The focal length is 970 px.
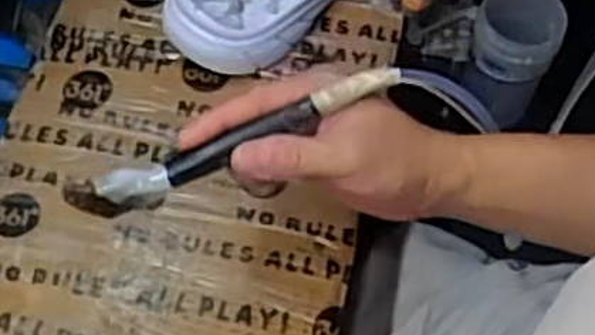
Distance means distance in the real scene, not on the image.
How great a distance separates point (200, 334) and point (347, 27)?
256mm

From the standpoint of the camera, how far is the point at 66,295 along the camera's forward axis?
60.1cm

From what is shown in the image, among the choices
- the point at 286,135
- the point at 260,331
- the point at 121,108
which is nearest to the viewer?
the point at 286,135

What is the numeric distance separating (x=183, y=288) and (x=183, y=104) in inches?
5.29

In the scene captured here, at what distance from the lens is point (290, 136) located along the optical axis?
19.78 inches

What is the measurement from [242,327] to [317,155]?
150 mm

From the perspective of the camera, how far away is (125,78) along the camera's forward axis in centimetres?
68.3

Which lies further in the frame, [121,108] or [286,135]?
[121,108]

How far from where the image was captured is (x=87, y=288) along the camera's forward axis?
604 mm

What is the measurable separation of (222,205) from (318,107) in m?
0.154

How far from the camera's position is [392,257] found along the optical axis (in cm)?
76.0

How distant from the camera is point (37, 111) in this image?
665mm

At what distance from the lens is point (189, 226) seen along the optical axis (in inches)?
24.74

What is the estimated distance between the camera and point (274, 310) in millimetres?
608

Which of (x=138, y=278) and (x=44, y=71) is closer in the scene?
(x=138, y=278)

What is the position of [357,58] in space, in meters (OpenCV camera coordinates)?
(0.044, -0.079, 0.706)

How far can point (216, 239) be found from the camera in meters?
0.627

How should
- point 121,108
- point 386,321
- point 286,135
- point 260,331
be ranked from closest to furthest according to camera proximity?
1. point 286,135
2. point 260,331
3. point 121,108
4. point 386,321

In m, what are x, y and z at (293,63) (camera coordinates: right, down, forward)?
(-0.003, -0.075, 0.695)

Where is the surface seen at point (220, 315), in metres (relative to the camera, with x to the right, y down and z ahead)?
(-0.047, 0.091, 0.604)

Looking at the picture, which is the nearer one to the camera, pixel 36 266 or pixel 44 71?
pixel 36 266

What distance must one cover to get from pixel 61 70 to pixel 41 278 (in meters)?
0.158

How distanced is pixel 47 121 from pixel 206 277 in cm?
15.9
